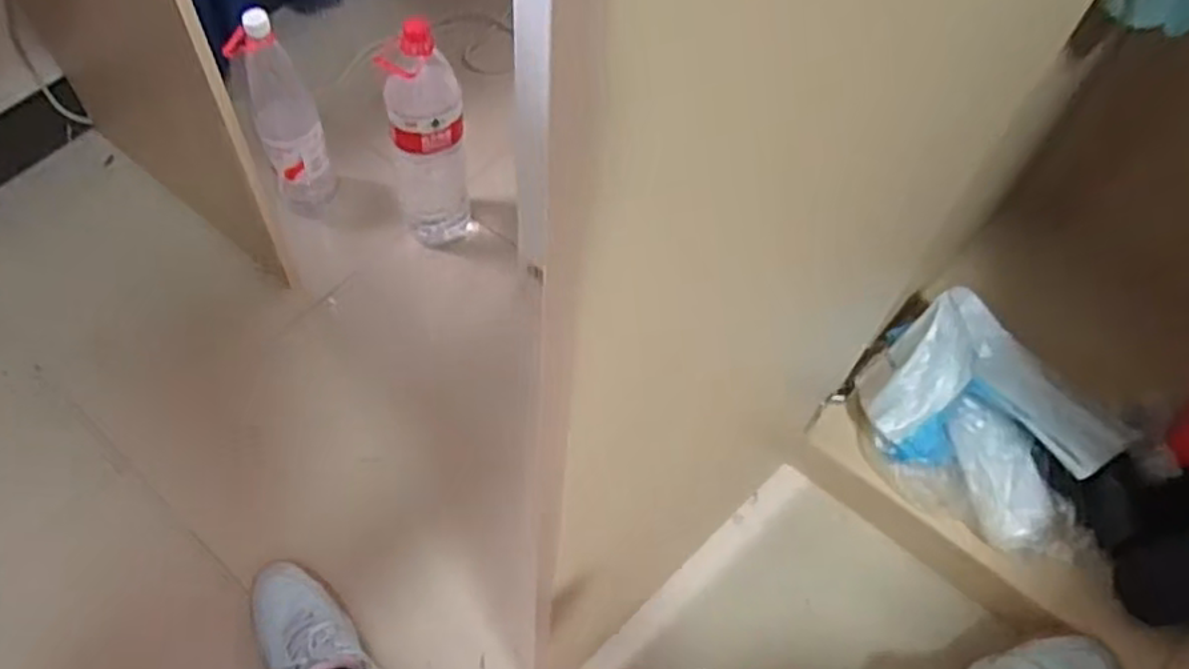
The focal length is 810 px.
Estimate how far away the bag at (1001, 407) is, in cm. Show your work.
Opposite edges: (883, 351), (1092, 540)
Physical size ~ 29.9 cm
Size in the image = sqrt((1092 - 883)**2 + (540 - 351)**2) = 282 px
Distance = focal length * physical size / size in the image = 810 * 29.9 / 282 = 85.9 cm
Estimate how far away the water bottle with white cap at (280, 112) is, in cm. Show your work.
Opposite edges: (242, 13), (322, 210)
Physical size ~ 30.8 cm
Size in the image = sqrt((322 - 242)**2 + (210 - 13)**2) = 213 px
Distance = focal length * physical size / size in the image = 810 * 30.8 / 213 = 117.1 cm
